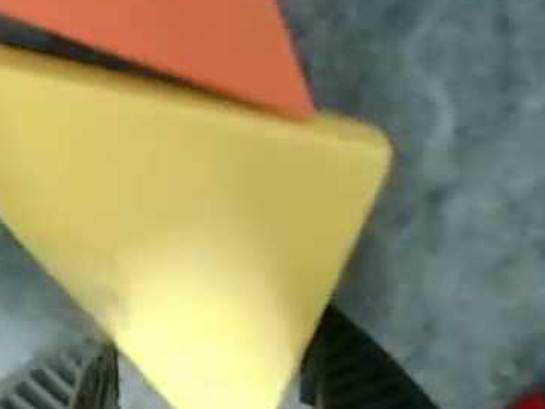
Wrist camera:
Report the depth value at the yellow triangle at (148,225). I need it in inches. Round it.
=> It's roughly 4 in from the lens.
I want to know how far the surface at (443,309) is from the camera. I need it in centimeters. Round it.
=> 12 cm, roughly.
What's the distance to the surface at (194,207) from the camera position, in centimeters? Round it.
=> Somewhere near 9 cm.
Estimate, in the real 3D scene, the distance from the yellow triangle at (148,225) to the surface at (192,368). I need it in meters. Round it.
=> Approximately 0.03 m.
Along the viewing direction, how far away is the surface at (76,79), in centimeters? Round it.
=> About 8 cm from the camera.
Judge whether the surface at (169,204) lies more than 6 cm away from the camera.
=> Yep.
